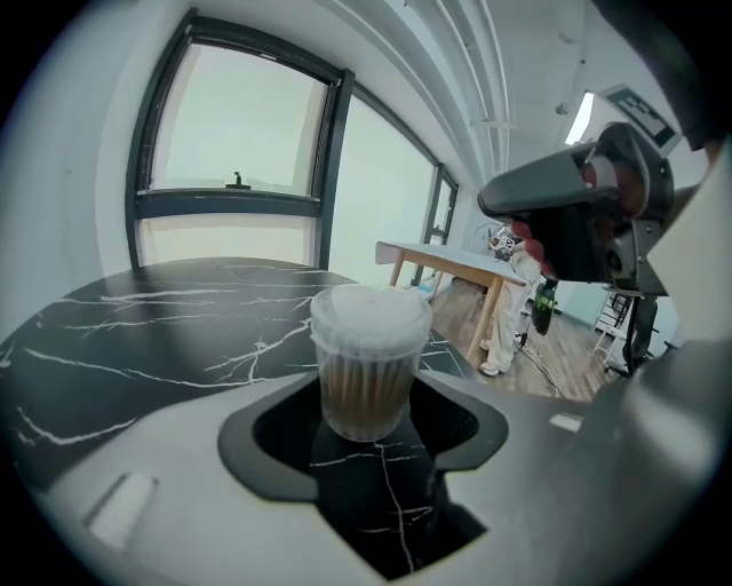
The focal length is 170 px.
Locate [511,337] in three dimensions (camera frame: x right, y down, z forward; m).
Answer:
(1.079, 0.355, 1.010)

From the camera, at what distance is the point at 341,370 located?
0.080 metres

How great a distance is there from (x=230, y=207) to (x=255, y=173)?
0.225m

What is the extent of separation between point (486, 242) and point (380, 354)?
11.523ft

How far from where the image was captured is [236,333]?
161 millimetres

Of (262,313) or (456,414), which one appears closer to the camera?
(456,414)

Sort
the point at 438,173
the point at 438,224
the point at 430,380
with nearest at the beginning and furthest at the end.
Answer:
1. the point at 430,380
2. the point at 438,173
3. the point at 438,224

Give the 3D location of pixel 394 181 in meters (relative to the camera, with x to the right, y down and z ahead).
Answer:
(0.267, -0.970, 1.397)

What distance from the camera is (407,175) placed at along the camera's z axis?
1526 mm

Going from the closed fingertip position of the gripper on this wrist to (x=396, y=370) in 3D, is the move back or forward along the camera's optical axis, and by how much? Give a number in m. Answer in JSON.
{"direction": "back", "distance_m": 0.030}

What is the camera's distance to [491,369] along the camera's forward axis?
1.047 m

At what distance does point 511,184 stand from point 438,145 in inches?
81.72

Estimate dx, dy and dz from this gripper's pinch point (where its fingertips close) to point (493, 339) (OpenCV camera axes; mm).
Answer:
(957, 326, 975)

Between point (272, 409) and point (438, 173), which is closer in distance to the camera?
point (272, 409)

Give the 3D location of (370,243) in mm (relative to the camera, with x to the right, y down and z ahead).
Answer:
(48, -393, 1454)

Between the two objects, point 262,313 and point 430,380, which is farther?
point 262,313

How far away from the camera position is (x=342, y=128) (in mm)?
771

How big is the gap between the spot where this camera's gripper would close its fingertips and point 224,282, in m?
0.319

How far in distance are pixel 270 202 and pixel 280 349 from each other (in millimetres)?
832

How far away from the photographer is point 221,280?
0.890ft

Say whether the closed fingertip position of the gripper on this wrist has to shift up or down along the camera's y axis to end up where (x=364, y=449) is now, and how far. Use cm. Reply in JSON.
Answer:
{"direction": "down", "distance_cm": 4.8}

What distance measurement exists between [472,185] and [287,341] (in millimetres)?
3411

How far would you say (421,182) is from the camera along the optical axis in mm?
1761

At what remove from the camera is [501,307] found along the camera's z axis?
3.386ft

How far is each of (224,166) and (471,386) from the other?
1.022 metres

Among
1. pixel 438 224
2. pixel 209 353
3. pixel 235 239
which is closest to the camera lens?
pixel 209 353

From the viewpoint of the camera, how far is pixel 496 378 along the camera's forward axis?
1054mm
